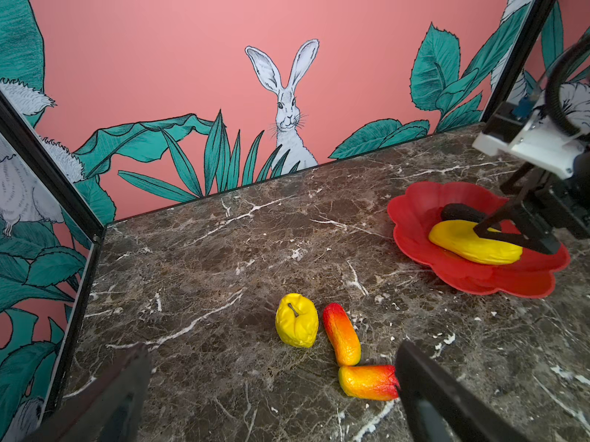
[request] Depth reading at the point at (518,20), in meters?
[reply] 0.692
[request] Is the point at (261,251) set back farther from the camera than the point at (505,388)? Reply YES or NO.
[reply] YES
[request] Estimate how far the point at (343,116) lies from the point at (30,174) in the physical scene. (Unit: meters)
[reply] 0.708
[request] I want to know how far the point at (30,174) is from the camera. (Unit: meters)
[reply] 0.434
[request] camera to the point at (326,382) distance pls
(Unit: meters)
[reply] 0.347
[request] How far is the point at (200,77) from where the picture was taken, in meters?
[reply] 0.492
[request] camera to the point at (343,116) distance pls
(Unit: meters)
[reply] 0.678
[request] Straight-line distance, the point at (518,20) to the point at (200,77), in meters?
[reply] 0.830
